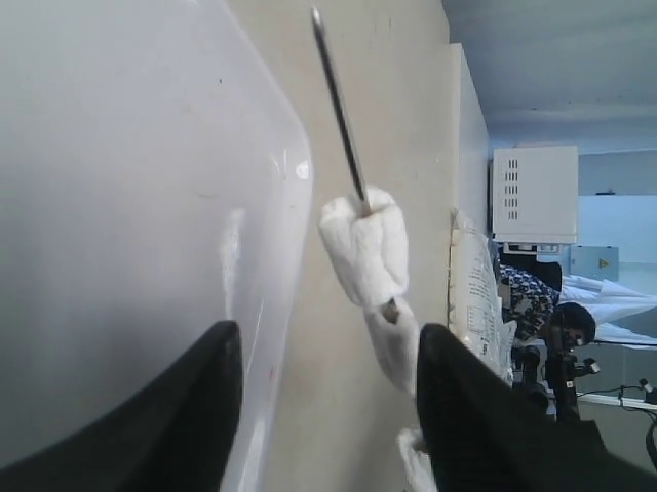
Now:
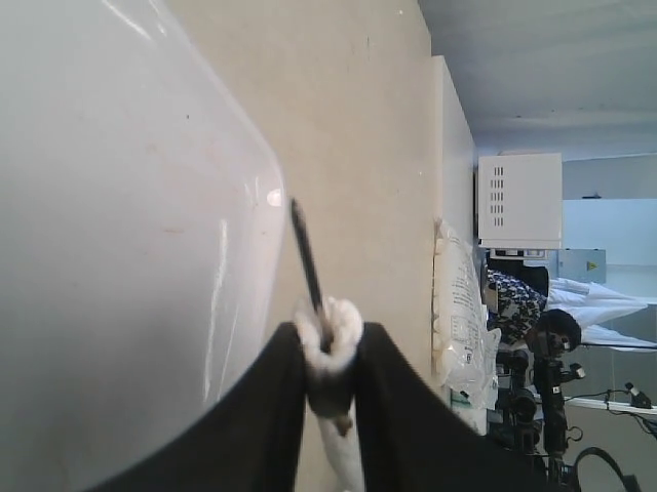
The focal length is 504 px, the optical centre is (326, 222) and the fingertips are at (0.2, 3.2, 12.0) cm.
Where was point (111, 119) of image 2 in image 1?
[149, 77]
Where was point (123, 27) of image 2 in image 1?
out of view
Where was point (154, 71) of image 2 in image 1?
[190, 31]
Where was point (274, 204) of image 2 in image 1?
[302, 177]
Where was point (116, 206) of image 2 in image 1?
[153, 167]
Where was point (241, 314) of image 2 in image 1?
[270, 291]
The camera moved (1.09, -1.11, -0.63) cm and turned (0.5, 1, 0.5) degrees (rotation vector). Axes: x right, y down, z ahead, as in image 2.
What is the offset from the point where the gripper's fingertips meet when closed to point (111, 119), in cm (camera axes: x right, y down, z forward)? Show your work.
Match in image 1: (149, 77)
Lens distortion: small
Corrected for the turn = (149, 77) rotated by (-0.5, -1, -0.5) degrees = (138, 82)
Parallax in y = 82 - 119 = -37 px
Pixels from centre = 82 - 222 = -140 px
Depth = (focal length * move down - pixels from centre * move ahead) / parallax = (504 * (-1.11) - (-140) * (-0.63)) / (-37) = (-559.44 - 88.2) / (-37) = -647.64 / (-37) = 17.5 cm
Right of the camera = (x - centre x) * depth / focal length = (111 - 326) * 17.5 / 504 = -7.5 cm
Down from the camera = (y - centre y) * depth / focal length = (119 - 222) * 17.5 / 504 = -3.6 cm
From the fingertips = (right, down, depth) - fingertips = (-7.5, -3.6, 17.5) - (0.2, 3.2, 12.0) = (-7.7, -6.8, 5.5) cm
Between the fingers? no
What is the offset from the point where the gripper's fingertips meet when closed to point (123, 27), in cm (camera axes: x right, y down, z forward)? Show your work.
Match in image 1: out of view, so can't triangulate
Estimated depth ~ 18.1 cm
Right of the camera = (x - centre x) * depth / focal length = (123 - 326) * 18.1 / 504 = -7.3 cm
Down from the camera = (y - centre y) * depth / focal length = (27 - 222) * 18.1 / 504 = -7.0 cm
From the fingertips = (right, down, depth) - fingertips = (-7.3, -7.0, 18.1) - (0.2, 3.2, 12.0) = (-7.5, -10.2, 6.1) cm
Between the fingers? no
